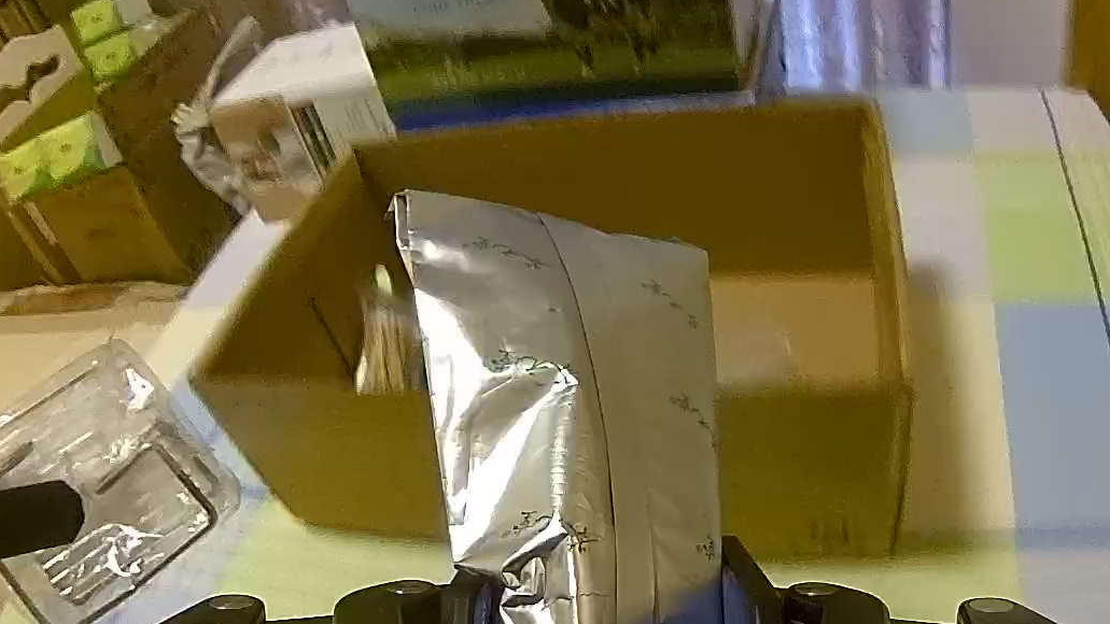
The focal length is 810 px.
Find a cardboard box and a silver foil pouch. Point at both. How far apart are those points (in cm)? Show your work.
Cardboard box: pixel (301, 103), depth ≈ 60.4 cm
Silver foil pouch: pixel (565, 337), depth ≈ 12.9 cm
Gap across the image ≈ 32.1 cm
Depth gap = 60.4 - 12.9 = 47.5 cm
Distance = √(gap across the image² + depth gap²) = √(32.1² + 47.5²) = 57.3 cm
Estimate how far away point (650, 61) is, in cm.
51.4
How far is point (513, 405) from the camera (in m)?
0.120
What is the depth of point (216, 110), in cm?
61.8
